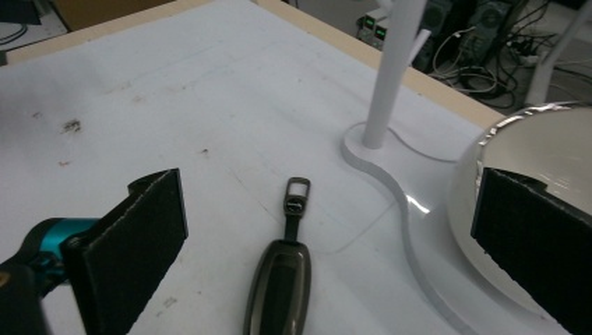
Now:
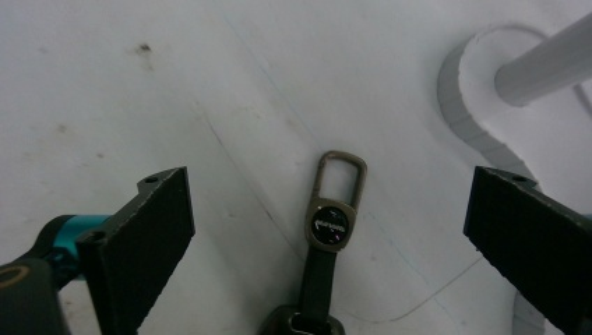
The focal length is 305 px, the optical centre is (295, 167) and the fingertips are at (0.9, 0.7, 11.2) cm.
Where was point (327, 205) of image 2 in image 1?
[292, 197]
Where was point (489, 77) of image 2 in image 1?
[360, 141]
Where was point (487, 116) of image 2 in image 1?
[363, 155]
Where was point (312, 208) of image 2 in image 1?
[285, 200]
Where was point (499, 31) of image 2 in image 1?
[360, 124]
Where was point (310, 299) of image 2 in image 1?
[288, 235]
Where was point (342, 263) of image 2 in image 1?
[305, 226]
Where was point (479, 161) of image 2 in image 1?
[367, 176]
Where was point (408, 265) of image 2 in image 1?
[340, 225]
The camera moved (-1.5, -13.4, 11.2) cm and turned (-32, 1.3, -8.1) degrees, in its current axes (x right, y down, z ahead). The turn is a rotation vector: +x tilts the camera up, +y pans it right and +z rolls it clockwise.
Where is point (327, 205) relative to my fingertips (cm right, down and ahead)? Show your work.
Match in image 1: (292, 197)
Lens distortion: small
Corrected for the turn = (292, 197) rotated by (32, -1.3, 8.1) degrees = (293, 15)
Disparity in y = 15 - 205 = -190 px
Pixels from centre = 15 - 167 = -152 px
Depth = (focal length × move down - pixels from centre × move ahead) / disparity = (305 × (-13.4) - (-152) × 11.2) / (-190) = (-4087 - (-1702.4)) / (-190) = -2384.6 / (-190) = 12.6 cm
Right of the camera = (x - centre x) × depth / focal length = (327 - 295) × 12.6 / 305 = 1.3 cm
Down from the camera = (y - centre y) × depth / focal length = (205 - 167) × 12.6 / 305 = 1.6 cm
From the fingertips = (right, down, depth) - fingertips = (1.3, 1.6, 12.6) - (0.9, 0.7, 11.2) = (0.4, 0.9, 1.4) cm
Would the fingertips close on that exact spot? maybe
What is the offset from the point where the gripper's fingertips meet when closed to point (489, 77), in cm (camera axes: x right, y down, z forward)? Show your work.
Match in image 1: (360, 141)
Lens distortion: small
Corrected for the turn = (360, 141) rotated by (32, -1.3, 8.1) degrees = (385, -48)
Disparity in y = -48 - 77 = -125 px
Pixels from centre = -48 - 167 = -215 px
Depth = (focal length × move down - pixels from centre × move ahead) / disparity = (305 × (-13.4) - (-215) × 11.2) / (-125) = (-4087 - (-2408)) / (-125) = -1679 / (-125) = 13.4 cm
Right of the camera = (x - centre x) × depth / focal length = (489 - 295) × 13.4 / 305 = 8.5 cm
Down from the camera = (y - centre y) × depth / focal length = (77 - 167) × 13.4 / 305 = -4.0 cm
From the fingertips = (right, down, depth) - fingertips = (8.5, -4.0, 13.4) - (0.9, 0.7, 11.2) = (7.6, -4.7, 2.2) cm
Would the fingertips close on that exact spot? no
